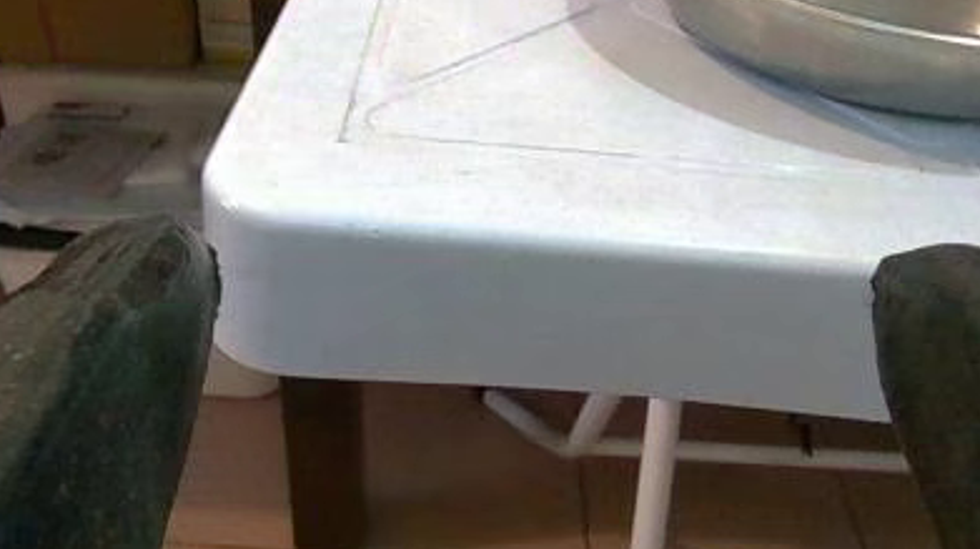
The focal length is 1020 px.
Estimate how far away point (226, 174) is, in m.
0.21
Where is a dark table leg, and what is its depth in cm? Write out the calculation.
Pixel: (319, 409)
Edge pixels: (289, 470), (361, 468)
Span in pixels = sqrt((361 - 289)^2 + (470 - 468)^2) = 72 px
Real span ≈ 6.6 cm
Distance from the camera = focal length * real span / span in pixels = 1020 * 6.6 / 72 = 93.5 cm
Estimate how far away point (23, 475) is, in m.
0.06
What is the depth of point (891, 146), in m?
0.23
